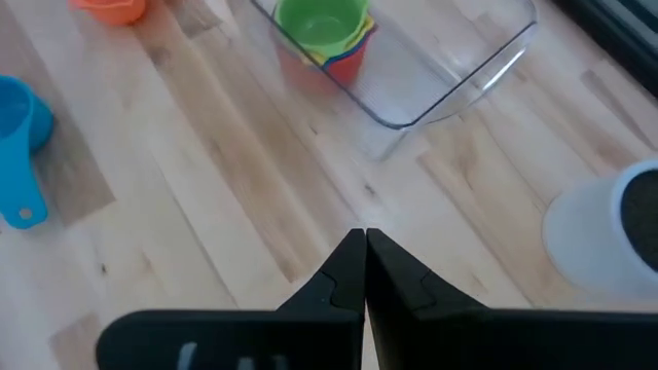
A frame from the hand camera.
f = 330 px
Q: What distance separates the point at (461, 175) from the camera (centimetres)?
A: That's 31.0 cm.
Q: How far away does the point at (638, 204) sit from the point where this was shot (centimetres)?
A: 22.9 cm from the camera.
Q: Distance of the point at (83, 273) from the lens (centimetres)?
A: 27.3 cm from the camera.
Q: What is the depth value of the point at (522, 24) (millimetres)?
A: That's 364 mm.
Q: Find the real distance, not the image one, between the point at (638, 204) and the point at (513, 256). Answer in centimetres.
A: I'd say 9.5 cm.
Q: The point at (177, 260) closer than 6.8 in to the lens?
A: No.
